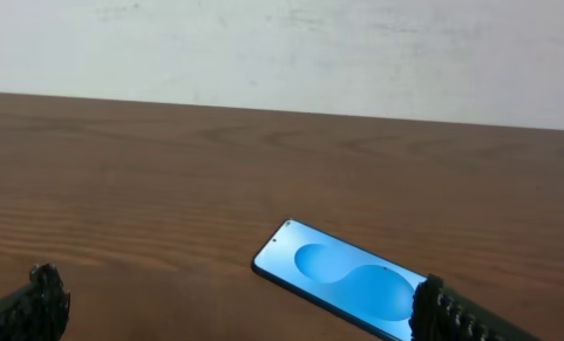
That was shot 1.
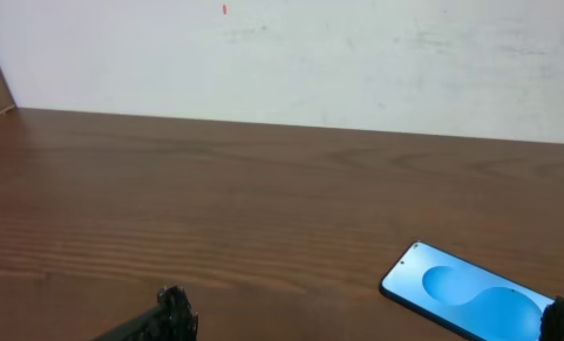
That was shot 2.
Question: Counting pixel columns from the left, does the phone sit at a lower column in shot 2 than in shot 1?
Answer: no

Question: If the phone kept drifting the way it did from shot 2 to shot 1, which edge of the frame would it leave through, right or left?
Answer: left

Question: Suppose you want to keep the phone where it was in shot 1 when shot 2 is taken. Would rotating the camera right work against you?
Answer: no

